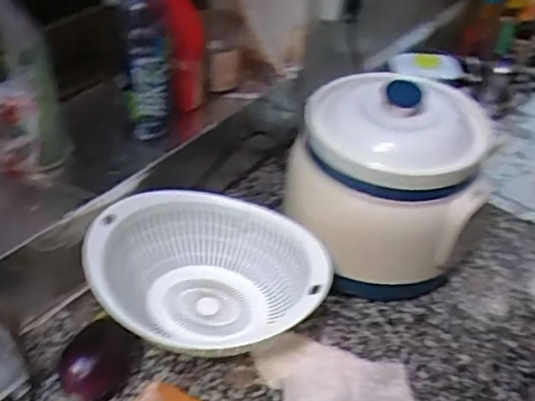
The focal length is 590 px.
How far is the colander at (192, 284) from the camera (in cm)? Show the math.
Opposite edges: (83, 239), (321, 304)
Physical size ~ 29.5 cm
Apparent size = sqrt((321 - 83)**2 + (304 - 239)**2) = 247 px
Depth = focal length * physical size / apparent size = 590 * 29.5 / 247 = 70.5 cm
